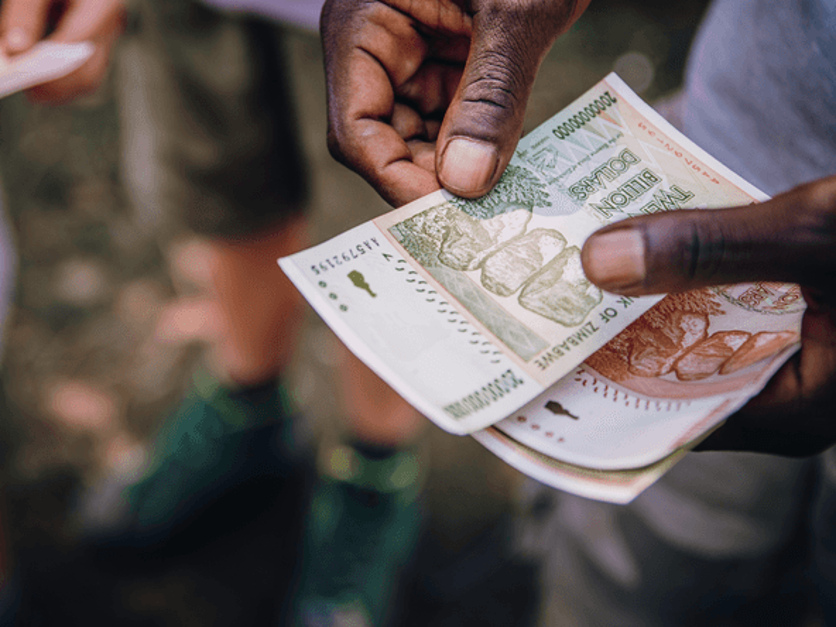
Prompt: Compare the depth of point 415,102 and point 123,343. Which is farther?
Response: Point 123,343 is deeper.

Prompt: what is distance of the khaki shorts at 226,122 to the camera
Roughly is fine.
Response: The khaki shorts at 226,122 sits about 72 cm away.

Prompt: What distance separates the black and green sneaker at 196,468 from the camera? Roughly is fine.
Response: Its depth is about 80 cm.

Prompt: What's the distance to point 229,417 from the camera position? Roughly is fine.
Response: Maybe 82 cm.

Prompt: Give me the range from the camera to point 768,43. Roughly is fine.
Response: Looks like 45 cm.

